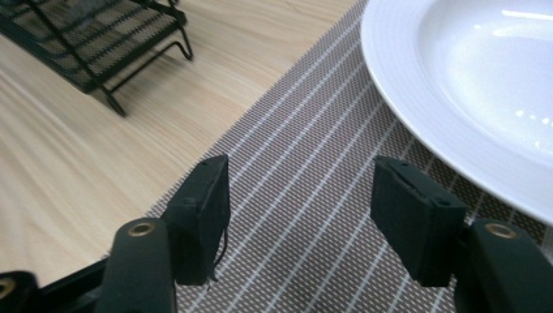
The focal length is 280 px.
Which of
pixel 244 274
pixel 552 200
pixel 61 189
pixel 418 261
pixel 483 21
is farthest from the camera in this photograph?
pixel 483 21

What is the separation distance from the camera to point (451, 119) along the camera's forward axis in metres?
0.118

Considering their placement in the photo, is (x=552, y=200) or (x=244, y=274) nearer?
(x=552, y=200)

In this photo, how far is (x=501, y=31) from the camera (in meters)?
0.179

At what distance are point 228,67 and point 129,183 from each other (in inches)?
3.94

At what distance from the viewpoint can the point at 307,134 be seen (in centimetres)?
15.8

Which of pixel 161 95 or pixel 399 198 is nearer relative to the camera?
pixel 399 198

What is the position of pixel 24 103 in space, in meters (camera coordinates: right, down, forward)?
(-0.179, -0.037, 0.200)

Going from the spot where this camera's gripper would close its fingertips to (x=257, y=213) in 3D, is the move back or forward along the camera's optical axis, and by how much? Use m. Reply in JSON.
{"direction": "forward", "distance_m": 0.023}

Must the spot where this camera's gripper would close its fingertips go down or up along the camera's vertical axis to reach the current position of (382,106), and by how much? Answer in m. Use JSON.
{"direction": "up", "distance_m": 0.035}

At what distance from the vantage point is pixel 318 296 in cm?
11.4

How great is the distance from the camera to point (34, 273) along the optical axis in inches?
5.16

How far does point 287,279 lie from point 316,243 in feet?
0.065

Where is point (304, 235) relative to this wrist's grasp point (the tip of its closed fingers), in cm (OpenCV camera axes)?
(0.4, 2.9, 1.5)

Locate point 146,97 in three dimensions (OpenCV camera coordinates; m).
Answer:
(-0.087, -0.040, 0.189)

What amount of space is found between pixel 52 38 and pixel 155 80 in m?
0.127

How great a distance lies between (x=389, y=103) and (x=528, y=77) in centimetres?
10.9

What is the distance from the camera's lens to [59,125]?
183mm

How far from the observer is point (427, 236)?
0.067 metres

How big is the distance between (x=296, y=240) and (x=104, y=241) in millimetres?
92

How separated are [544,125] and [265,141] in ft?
0.470

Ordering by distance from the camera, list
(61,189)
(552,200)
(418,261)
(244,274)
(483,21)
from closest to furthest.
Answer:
1. (418,261)
2. (552,200)
3. (244,274)
4. (61,189)
5. (483,21)

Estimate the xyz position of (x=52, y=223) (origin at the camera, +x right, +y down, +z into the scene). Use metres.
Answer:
(-0.115, 0.035, 0.144)

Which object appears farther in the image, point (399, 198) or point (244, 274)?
point (244, 274)

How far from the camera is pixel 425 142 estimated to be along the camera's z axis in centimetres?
10.5

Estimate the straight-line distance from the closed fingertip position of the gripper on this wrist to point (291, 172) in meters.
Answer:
0.034

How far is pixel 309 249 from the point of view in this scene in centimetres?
12.4
